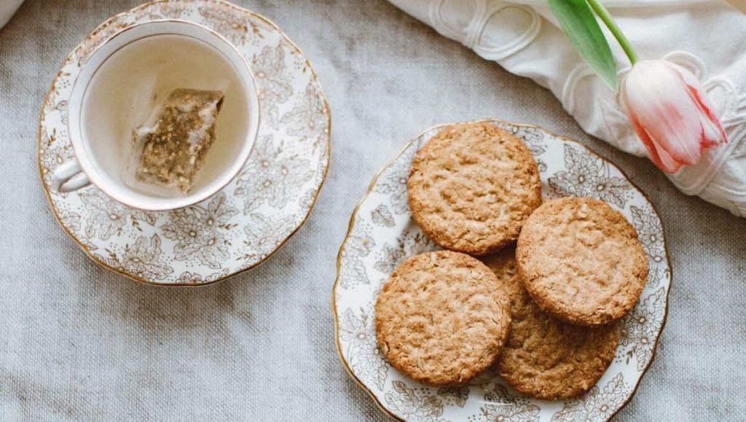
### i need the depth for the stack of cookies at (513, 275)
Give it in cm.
The z-distance from the camera to the stack of cookies at (513, 275) is 50.3 cm.

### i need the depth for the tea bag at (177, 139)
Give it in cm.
The z-distance from the camera to the tea bag at (177, 139) is 47.2 cm.

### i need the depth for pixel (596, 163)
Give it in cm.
The z-distance from the camera to pixel (596, 163) is 50.1 cm.

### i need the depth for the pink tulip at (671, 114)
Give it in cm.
The z-distance from the camera to the pink tulip at (671, 114) is 46.8 cm.

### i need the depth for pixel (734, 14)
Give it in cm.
The z-distance from the camera to pixel (734, 14) is 49.3 cm.

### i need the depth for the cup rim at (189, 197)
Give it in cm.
The z-distance from the camera to the cup rim at (189, 197) is 45.8 cm.

